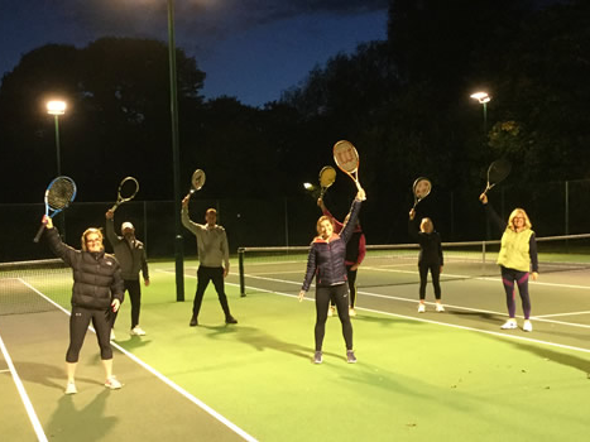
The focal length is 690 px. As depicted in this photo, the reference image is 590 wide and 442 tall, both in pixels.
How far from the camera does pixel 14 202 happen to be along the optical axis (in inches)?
1630

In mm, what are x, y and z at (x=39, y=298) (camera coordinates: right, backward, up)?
(-5961, -15976, -1815)

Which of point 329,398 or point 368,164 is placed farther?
point 368,164

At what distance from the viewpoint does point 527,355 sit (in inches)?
333

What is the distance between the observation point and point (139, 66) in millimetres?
48471

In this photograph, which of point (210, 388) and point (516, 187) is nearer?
point (210, 388)

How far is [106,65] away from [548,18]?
94.7ft

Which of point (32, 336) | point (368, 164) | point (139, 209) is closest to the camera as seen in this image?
point (32, 336)

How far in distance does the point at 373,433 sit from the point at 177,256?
9.71 metres

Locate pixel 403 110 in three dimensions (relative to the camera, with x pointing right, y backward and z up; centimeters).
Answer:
(662, -4209, 674)

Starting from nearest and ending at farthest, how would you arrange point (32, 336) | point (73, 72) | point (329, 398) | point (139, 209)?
1. point (329, 398)
2. point (32, 336)
3. point (139, 209)
4. point (73, 72)

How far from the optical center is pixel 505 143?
34879 mm

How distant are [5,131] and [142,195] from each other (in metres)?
9.91

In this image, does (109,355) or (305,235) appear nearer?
(109,355)

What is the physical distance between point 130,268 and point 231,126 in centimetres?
3480

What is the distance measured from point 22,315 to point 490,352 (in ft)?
29.1

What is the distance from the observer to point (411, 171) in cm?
3840

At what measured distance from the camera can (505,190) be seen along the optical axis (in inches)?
1350

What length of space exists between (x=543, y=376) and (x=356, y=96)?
55.8 m

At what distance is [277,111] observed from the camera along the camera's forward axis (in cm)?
5595

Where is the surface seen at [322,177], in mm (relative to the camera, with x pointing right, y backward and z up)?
(424, -10532, 666)

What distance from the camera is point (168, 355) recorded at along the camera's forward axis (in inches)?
352

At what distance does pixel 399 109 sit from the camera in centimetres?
4231
